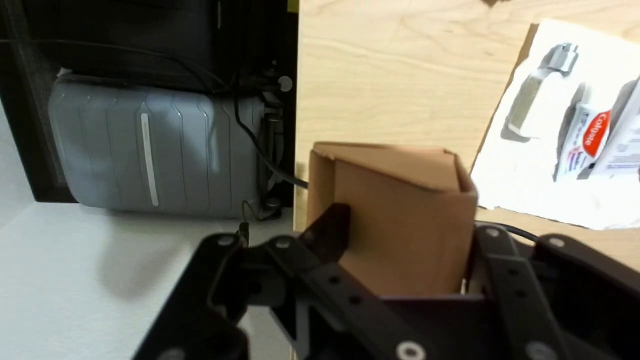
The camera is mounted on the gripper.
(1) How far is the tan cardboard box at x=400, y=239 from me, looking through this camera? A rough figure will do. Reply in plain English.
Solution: The camera is 145 millimeters from the tan cardboard box at x=400, y=239.
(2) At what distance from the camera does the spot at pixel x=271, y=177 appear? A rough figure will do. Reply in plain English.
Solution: Looks like 1003 millimeters.
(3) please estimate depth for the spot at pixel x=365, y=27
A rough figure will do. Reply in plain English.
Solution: I'd estimate 295 millimeters.
